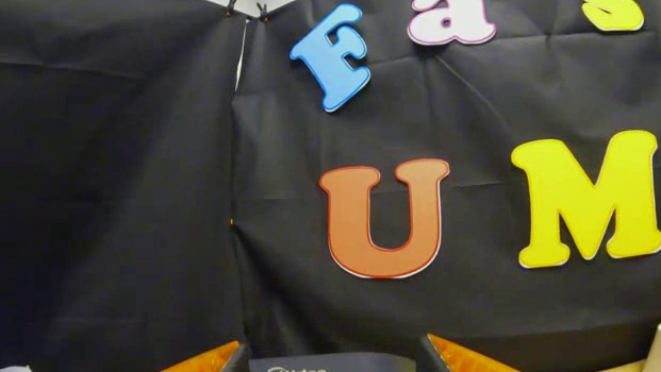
farther target (pixel (457, 1), pixel (510, 315)) = pixel (457, 1)
depth order pixel (104, 199) vs pixel (577, 48) - farther = pixel (104, 199)
measured depth of pixel (365, 199) = 0.766 m
straight-line distance pixel (510, 315) to pixel (457, 1) = 0.854 m
depth at pixel (98, 308) = 0.640 m
pixel (554, 31) depth estimate = 0.575 m
